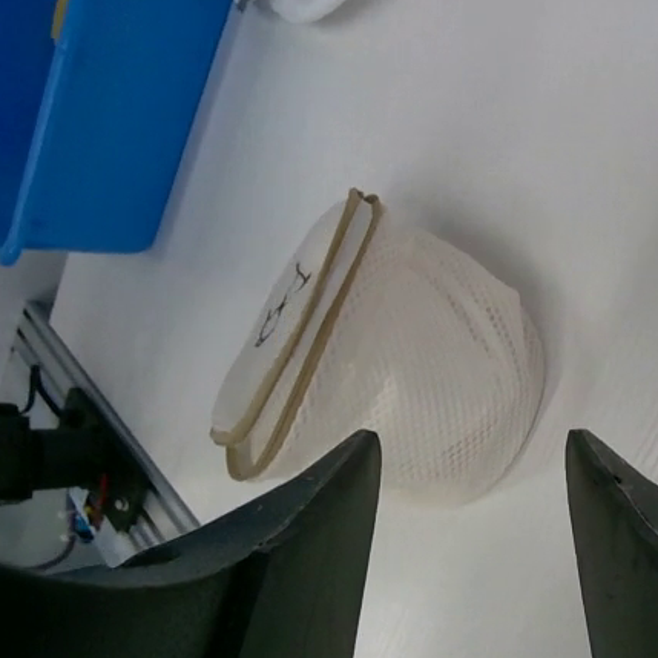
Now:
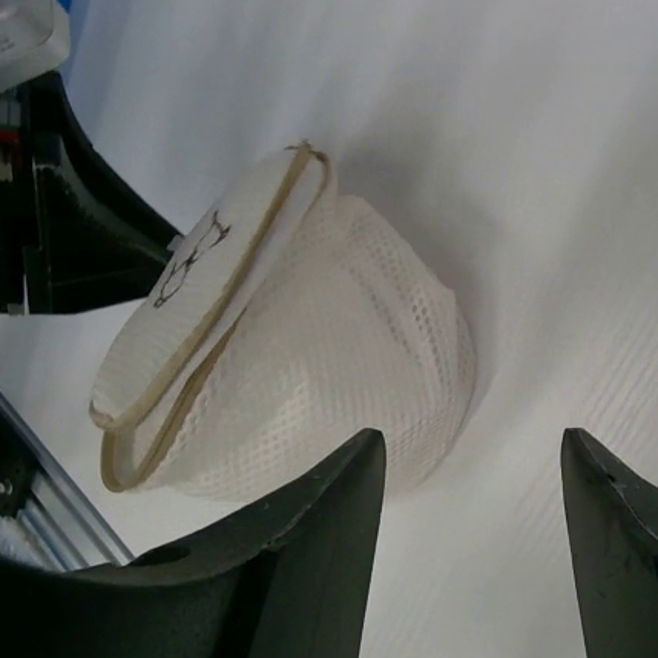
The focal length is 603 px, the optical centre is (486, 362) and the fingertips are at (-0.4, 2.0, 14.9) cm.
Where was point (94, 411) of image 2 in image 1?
[213, 432]
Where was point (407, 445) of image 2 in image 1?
[485, 433]
